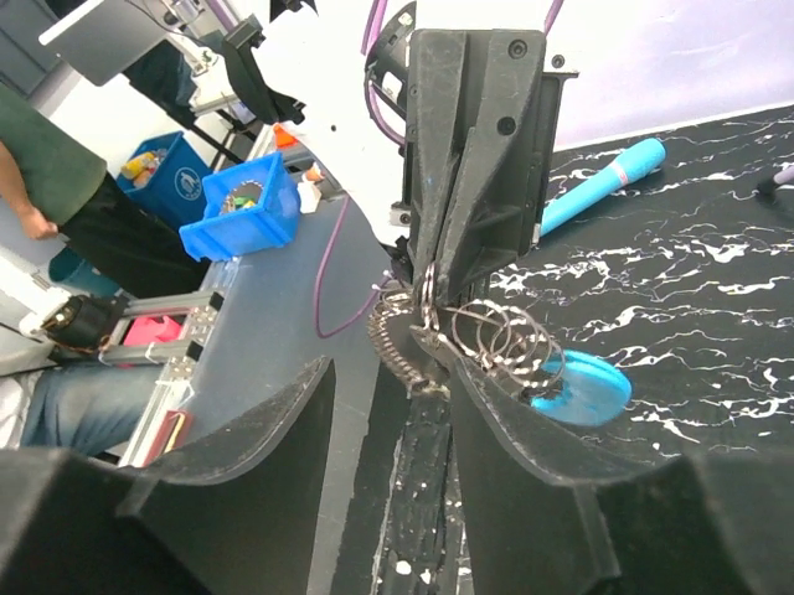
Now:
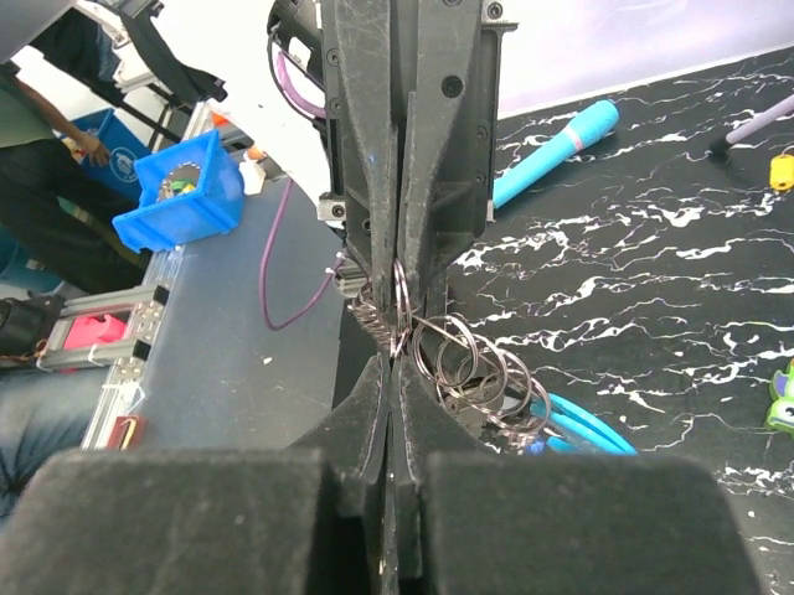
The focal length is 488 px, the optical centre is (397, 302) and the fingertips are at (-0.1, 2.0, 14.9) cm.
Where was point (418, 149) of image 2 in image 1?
[468, 176]
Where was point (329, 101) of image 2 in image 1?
[408, 126]
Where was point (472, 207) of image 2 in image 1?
[518, 229]
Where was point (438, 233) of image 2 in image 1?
[483, 248]
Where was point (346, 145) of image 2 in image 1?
[415, 165]
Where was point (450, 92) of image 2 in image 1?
[504, 130]
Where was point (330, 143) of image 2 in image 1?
[406, 161]
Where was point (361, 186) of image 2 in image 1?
[420, 201]
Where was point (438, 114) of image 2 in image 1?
[490, 149]
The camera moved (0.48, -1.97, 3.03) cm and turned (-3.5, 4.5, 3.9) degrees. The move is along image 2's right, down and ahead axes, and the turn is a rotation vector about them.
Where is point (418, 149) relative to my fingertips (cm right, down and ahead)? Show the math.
Match in image 1: (468, 176)
Lens distortion: small
With the camera's turn undone = (468, 176) rotated by (3.5, -4.5, -3.9) degrees = (420, 141)
Disparity in y = 141 - 149 = -8 px, too small to triangulate
Depth by eye ≈ 16.0 cm
Right of the camera = (x - centre x) × depth / focal length = (418 - 397) × 16.0 / 488 = 0.7 cm
Down from the camera = (y - centre y) × depth / focal length = (149 - 302) × 16.0 / 488 = -5.0 cm
From the fingertips = (right, down, depth) - fingertips = (0.7, -5.0, 16.0) - (-0.1, 2.0, 14.9) = (0.8, -7.0, 1.1) cm
Would closing now pinch that exact spot? no
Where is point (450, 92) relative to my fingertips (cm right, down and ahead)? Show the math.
Match in image 1: (504, 130)
Lens distortion: small
With the camera's turn undone = (504, 130) rotated by (3.5, -4.5, -3.9) degrees = (454, 93)
Disparity in x = 454 - 450 = 4 px, too small to triangulate
Depth by eye ≈ 17.2 cm
Right of the camera = (x - centre x) × depth / focal length = (450 - 397) × 17.2 / 488 = 1.9 cm
Down from the camera = (y - centre y) × depth / focal length = (92 - 302) × 17.2 / 488 = -7.4 cm
From the fingertips = (right, down, depth) - fingertips = (1.9, -7.4, 17.2) - (-0.1, 2.0, 14.9) = (2.0, -9.4, 2.3) cm
Would closing now pinch that exact spot? no
